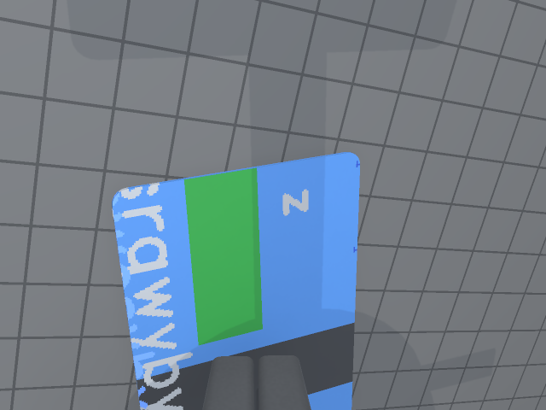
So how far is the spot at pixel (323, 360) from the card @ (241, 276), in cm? 3.5 cm
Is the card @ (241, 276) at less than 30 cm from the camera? yes
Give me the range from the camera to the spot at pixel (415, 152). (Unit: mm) 138 mm
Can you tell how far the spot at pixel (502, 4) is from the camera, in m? 0.133 m
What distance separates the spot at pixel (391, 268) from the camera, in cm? 14.8 cm
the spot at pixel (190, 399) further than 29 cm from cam no
